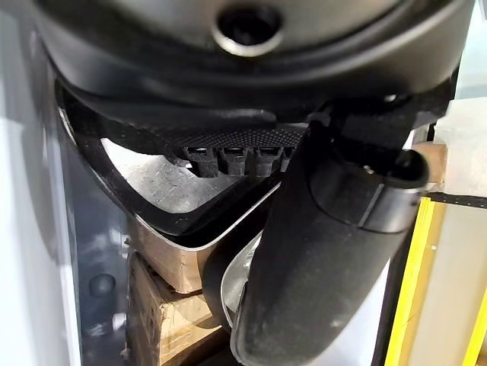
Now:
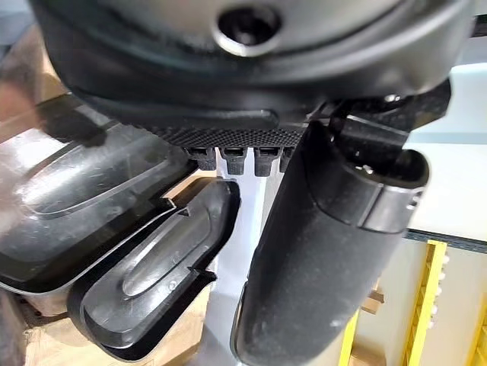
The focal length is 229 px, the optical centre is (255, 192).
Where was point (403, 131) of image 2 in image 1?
on the gripper
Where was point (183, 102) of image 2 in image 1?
on the gripper
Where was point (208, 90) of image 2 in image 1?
on the gripper
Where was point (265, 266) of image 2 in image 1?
on the gripper
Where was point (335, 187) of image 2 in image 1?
on the gripper
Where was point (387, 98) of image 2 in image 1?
on the gripper
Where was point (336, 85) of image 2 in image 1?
on the gripper
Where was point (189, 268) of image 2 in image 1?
hidden
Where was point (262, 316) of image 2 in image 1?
on the gripper
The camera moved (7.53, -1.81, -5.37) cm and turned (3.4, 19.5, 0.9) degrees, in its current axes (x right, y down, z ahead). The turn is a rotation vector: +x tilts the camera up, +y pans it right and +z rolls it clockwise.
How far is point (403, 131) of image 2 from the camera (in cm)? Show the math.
Same point in image 1: it moves with the camera, so can't triangulate
Depth by eye: about 5.4 cm
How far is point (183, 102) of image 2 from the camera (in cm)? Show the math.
Same point in image 1: it moves with the camera, so can't triangulate
Depth by eye: about 5.5 cm
